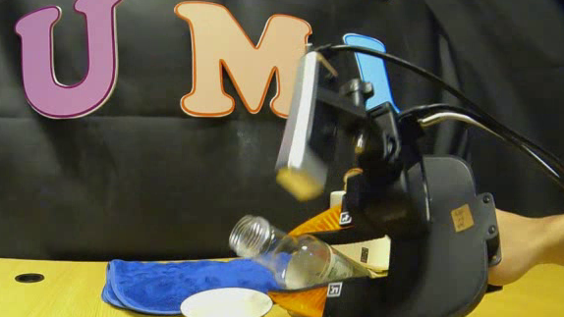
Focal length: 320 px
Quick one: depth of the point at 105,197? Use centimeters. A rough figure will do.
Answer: 53 centimeters.
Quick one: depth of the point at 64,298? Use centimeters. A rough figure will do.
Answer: 31 centimeters.
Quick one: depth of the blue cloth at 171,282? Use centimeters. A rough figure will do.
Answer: 37 centimeters.
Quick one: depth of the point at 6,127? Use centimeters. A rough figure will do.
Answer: 46 centimeters.
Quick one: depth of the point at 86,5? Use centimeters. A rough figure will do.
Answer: 52 centimeters.
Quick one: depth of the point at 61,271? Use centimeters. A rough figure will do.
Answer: 43 centimeters.
